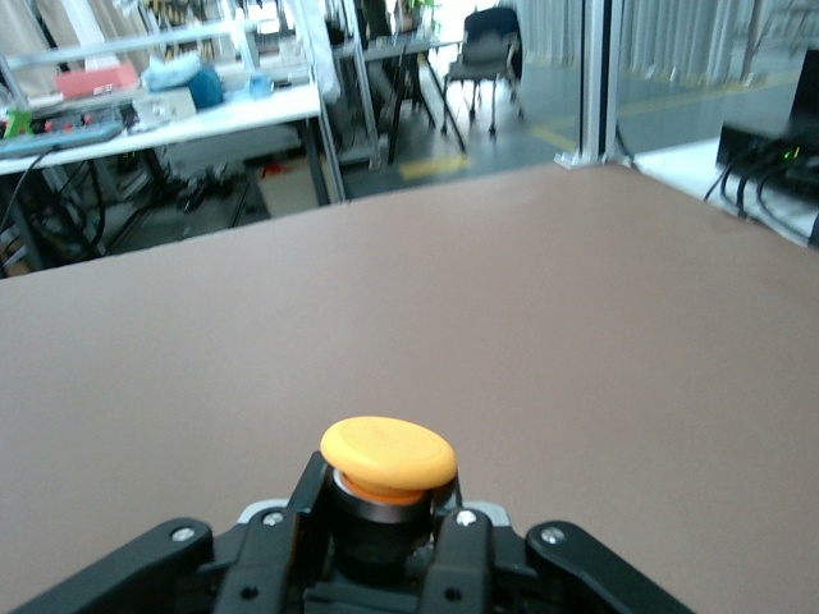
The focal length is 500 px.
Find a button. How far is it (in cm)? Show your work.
Pixel: (390, 459)
Endpoints: (321, 449), (456, 472)
Span in pixels = sqrt((456 - 321)^2 + (472 - 449)^2) = 137 px
Actual span ≈ 3.6 cm
Depth = focal length * actual span / span in pixels = 500 * 3.6 / 137 = 13.1 cm
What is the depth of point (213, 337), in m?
0.42
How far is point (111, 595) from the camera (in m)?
0.09
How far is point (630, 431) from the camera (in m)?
0.27
